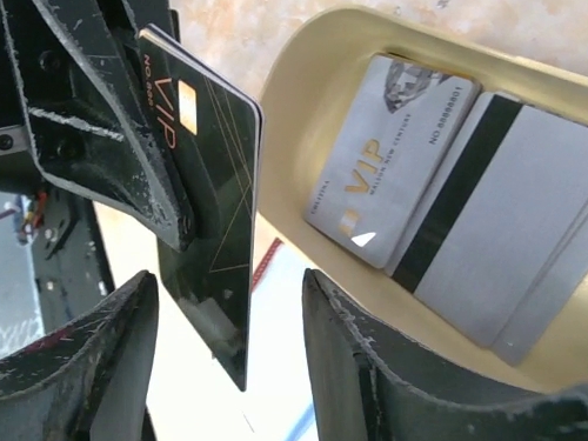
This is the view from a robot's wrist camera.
Question: For pixel (x=284, y=27) and pixel (x=53, y=218), whose distance to the camera is larger?
Answer: Pixel (x=53, y=218).

Question: Under 5cm from the camera, pixel (x=108, y=376)?
Answer: No.

Question: Which one is closer up, pixel (x=391, y=214) or pixel (x=145, y=293)?
Answer: Pixel (x=145, y=293).

Question: Where along the depth axis is pixel (x=107, y=4), counting from the camera? Use centimetres.
Answer: Approx. 14.5cm.

Question: depth of pixel (x=276, y=72)
Use centimetres.
Answer: Approx. 23.9cm.

